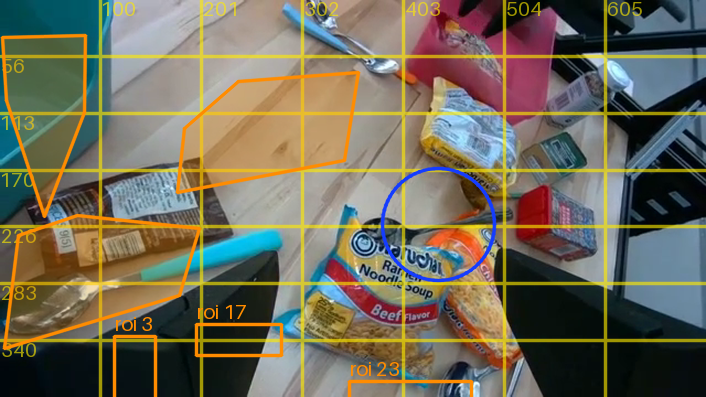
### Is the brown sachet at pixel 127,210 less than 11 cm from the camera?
No.

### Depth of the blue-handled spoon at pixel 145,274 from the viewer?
25.7 cm.

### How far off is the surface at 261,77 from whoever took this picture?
38.1 cm.

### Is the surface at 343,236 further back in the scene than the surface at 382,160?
No.

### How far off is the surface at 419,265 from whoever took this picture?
29.1 cm.

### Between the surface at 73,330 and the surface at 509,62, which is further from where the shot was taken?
The surface at 509,62.

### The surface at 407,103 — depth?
45.5 cm.

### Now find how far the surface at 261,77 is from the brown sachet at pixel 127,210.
19.4 cm.

